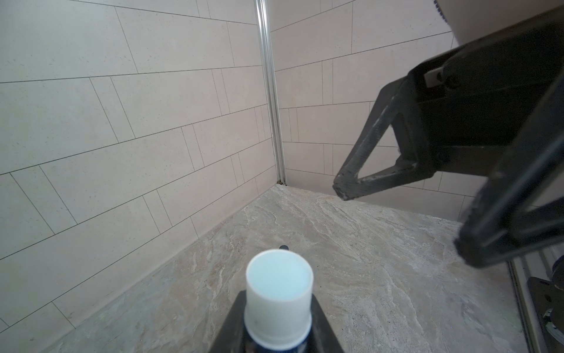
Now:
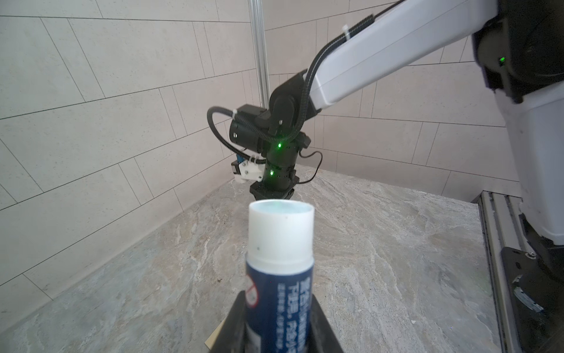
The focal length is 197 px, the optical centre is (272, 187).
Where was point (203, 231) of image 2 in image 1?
[218, 260]
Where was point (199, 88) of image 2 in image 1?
[215, 124]
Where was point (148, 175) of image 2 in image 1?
[168, 205]
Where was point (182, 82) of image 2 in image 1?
[201, 120]
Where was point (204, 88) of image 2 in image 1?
[220, 124]
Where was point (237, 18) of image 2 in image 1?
[250, 63]
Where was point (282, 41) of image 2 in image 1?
[291, 79]
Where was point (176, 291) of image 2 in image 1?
[193, 321]
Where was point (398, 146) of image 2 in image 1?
hidden
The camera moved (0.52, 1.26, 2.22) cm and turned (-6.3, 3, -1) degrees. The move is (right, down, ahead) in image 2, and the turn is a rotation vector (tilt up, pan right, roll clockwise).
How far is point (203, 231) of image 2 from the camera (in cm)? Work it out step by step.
In image 1: (218, 260)
Lens distortion: small, but non-square pixels can throw off triangulation
Depth by eye ≈ 54.2 cm
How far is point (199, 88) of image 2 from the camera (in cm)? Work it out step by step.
In image 1: (215, 124)
Lens distortion: small, but non-square pixels can throw off triangulation
Depth by eye ≈ 60.8 cm
